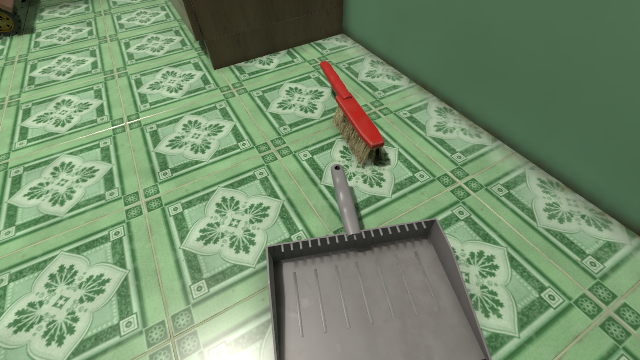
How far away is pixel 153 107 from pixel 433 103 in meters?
0.654

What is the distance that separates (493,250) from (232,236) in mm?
397

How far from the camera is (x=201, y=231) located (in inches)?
18.62

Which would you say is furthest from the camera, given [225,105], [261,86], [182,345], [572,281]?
[261,86]

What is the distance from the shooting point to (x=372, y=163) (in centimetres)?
55.9

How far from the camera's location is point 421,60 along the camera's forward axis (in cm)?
68.7

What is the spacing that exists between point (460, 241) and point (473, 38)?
1.252ft

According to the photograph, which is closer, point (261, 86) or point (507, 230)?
point (507, 230)

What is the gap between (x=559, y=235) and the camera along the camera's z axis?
0.451 meters

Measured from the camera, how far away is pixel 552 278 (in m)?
0.409

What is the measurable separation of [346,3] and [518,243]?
2.496 feet

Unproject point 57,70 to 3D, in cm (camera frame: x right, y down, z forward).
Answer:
(-73.2, -30.6, 82.3)

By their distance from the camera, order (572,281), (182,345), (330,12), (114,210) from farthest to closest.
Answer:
(330,12)
(114,210)
(572,281)
(182,345)

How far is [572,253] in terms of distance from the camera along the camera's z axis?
0.431m

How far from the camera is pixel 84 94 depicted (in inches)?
29.14

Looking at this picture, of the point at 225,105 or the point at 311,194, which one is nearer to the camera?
the point at 311,194

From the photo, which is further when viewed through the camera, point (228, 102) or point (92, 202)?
point (228, 102)

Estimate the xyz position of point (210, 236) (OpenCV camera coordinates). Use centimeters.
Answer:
(-17.3, 8.9, 46.7)

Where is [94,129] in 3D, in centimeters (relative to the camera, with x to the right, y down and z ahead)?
(-49.6, -11.1, 64.9)

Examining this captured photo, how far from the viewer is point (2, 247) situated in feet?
1.523

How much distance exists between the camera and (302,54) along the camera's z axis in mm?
843

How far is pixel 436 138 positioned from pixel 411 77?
0.724ft

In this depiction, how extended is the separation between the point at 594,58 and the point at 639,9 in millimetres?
66
